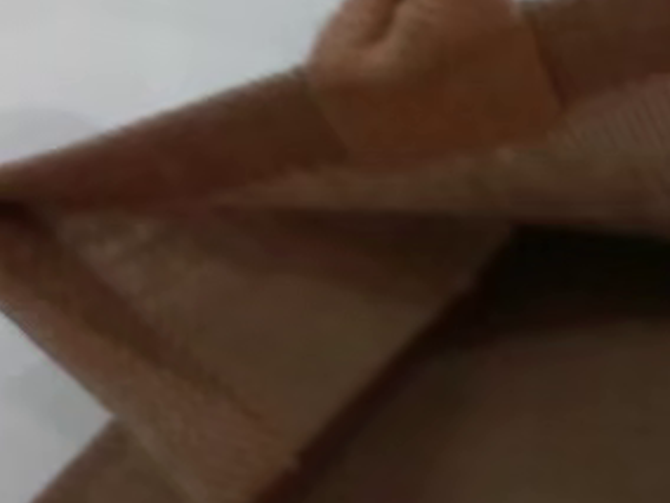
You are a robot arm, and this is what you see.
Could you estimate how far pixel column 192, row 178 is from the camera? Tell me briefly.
About 27.5 centimetres.

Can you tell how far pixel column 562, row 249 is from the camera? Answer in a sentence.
That's 38.3 centimetres.

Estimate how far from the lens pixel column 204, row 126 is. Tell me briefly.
Estimated at 26.0 centimetres.

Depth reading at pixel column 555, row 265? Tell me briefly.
Maybe 37.9 centimetres.

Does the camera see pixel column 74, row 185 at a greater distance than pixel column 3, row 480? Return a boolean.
false

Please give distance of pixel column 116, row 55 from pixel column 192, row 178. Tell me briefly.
About 27.8 centimetres, straight-line.

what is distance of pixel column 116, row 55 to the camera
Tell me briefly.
Roughly 54.2 centimetres.

